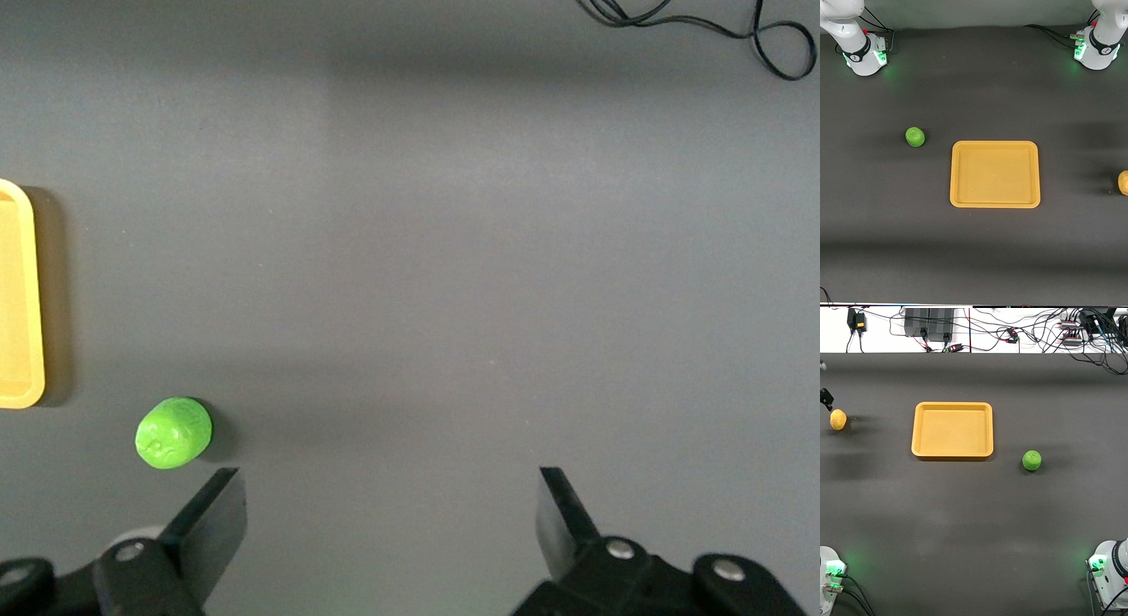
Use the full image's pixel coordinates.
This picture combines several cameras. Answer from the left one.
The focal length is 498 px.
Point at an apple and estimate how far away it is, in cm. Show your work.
Position in the image: (173, 431)
Edges: (151, 410), (196, 455)
Apparent span = sqrt((196 - 151)**2 + (455 - 410)**2) = 64 px
Actual span ~ 7.2 cm
Depth = focal length * actual span / apparent span = 498 * 7.2 / 64 = 56.0 cm
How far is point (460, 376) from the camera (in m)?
0.588
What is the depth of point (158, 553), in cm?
10.8
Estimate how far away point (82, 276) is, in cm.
58.1
